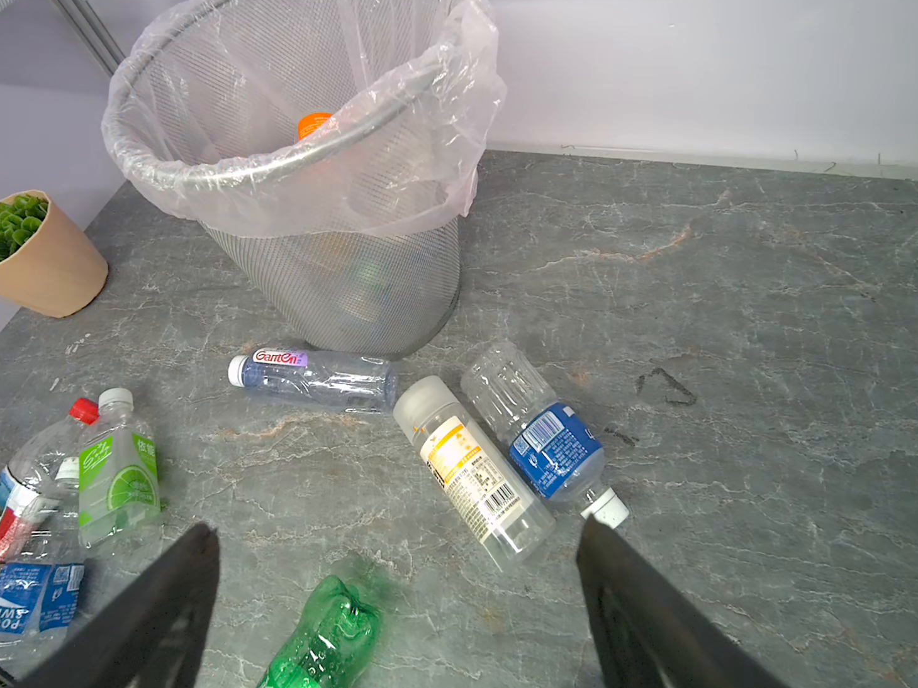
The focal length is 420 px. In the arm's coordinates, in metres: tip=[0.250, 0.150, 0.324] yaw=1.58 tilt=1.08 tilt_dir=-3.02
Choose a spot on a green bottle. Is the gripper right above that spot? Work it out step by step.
Green bottle: pixel (323, 635)
Spot straight below the gripper: (474, 598)
Offset right in the image ≈ -0.110 m
Offset up in the image ≈ -0.021 m
Image right, in the arm's axes = (cos(yaw), sin(yaw)) = (cos(1.58), sin(1.58)) = (-0.009, 1.000)
Image up, in the arm's axes = (-sin(yaw), cos(yaw)) = (-1.000, -0.009)
Move = offset right × image right + offset up × image up = -0.110 × (-0.009, 1.000) + (-0.021) × (-1.000, -0.009) = (0.022, -0.110) m
Target = tip + move = (0.250, 0.150) + (0.022, -0.110) = (0.272, 0.040) m
Distance to move = √(0.022² + (-0.110)²) = 0.112 m
Lined up (within 0.02 m)? 0.112 ≥ 0.02, so no
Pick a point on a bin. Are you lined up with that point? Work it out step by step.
Bin: pixel (343, 283)
Spot straight below the gripper: (474, 598)
Offset right in the image ≈ -0.072 m
Offset up in the image ≈ 0.195 m
Image right, in the arm's axes = (cos(yaw), sin(yaw)) = (cos(1.58), sin(1.58)) = (-0.009, 1.000)
Image up, in the arm's axes = (-sin(yaw), cos(yaw)) = (-1.000, -0.009)
Move = offset right × image right + offset up × image up = -0.072 × (-0.009, 1.000) + 0.195 × (-1.000, -0.009) = (-0.194, -0.074) m
Target = tip + move = (0.250, 0.150) + (-0.194, -0.074) = (0.056, 0.076) m
Distance to move = √((-0.194)² + (-0.074)²) = 0.208 m
Lined up (within 0.02 m)? 0.208 ≥ 0.02, so no
